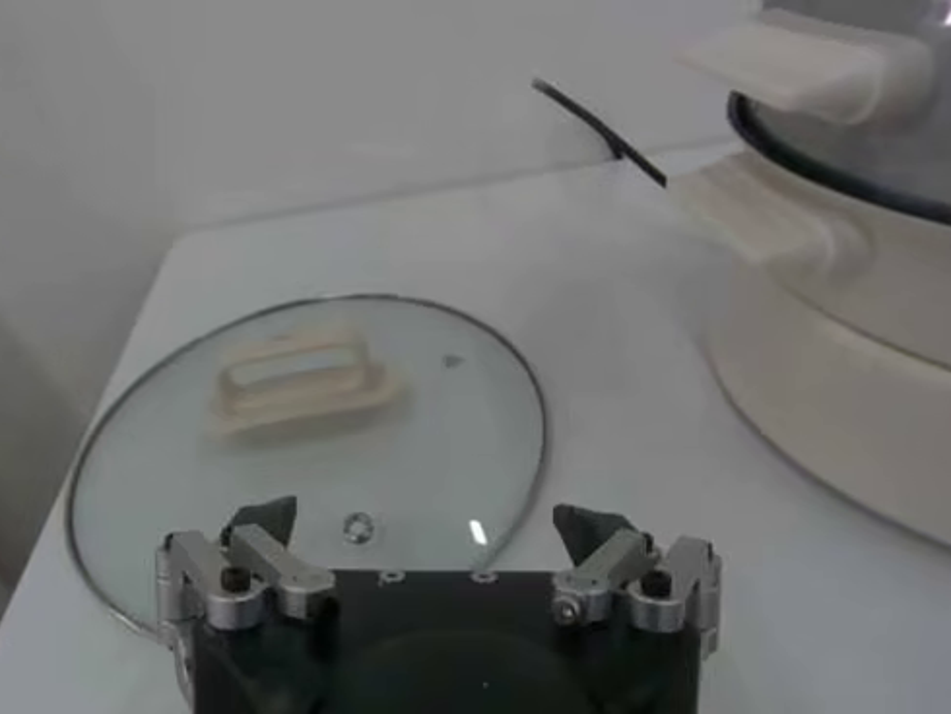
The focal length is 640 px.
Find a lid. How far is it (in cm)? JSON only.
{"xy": [358, 402], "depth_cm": 35.5}
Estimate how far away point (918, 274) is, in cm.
23.0
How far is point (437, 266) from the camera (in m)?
0.523
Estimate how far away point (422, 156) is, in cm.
62.1
